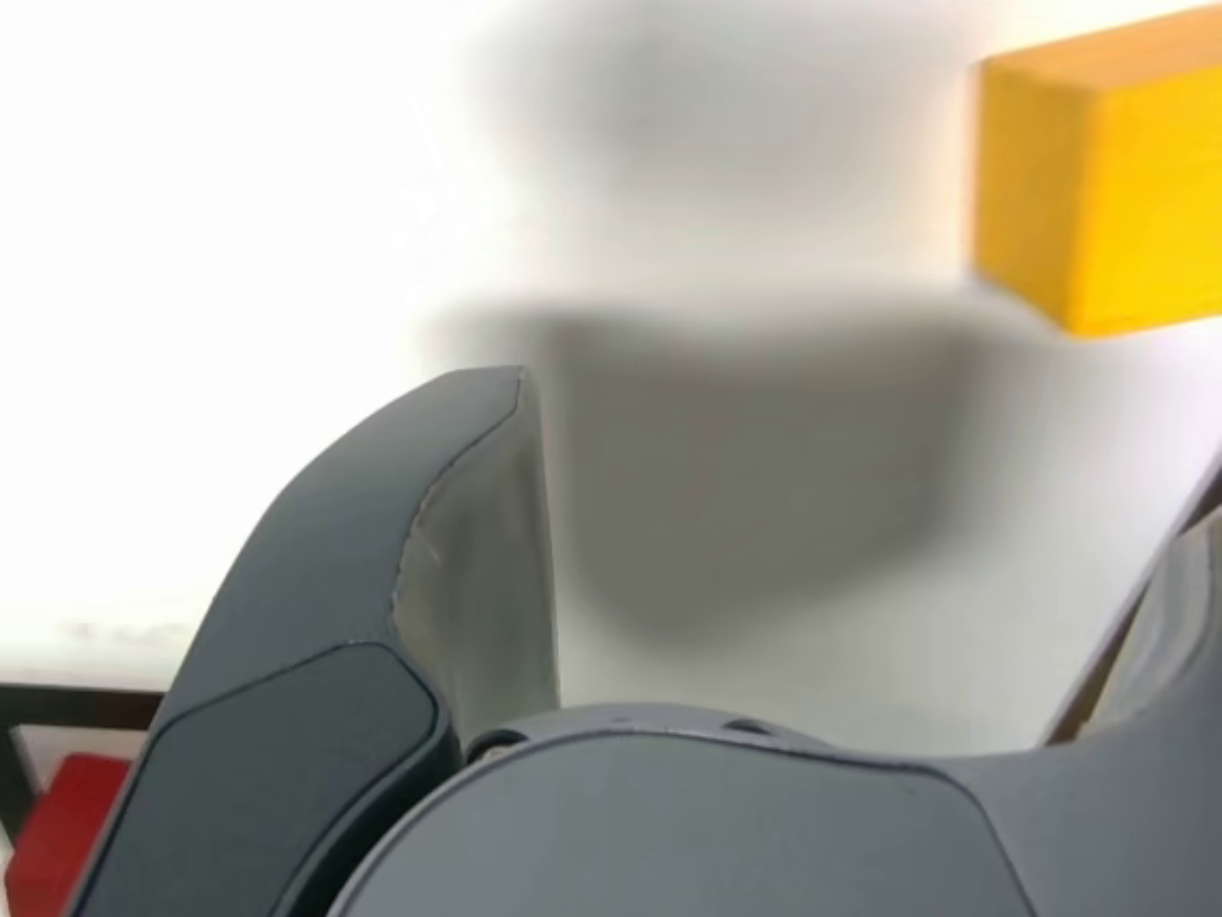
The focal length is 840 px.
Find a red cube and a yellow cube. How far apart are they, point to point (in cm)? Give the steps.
Red cube: at (63, 857), depth: about 22.8 cm
Yellow cube: at (1107, 175), depth: about 12.5 cm
Gap across the image: about 26.4 cm
Depth gap = 22.8 - 12.5 = 10.3 cm
Total distance = sqrt(gap across the image^2 + depth gap^2) = sqrt(26.4^2 + 10.3^2) = 28.3 cm
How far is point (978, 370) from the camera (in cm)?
18.6
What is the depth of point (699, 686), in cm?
24.0
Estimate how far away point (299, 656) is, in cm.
7.5
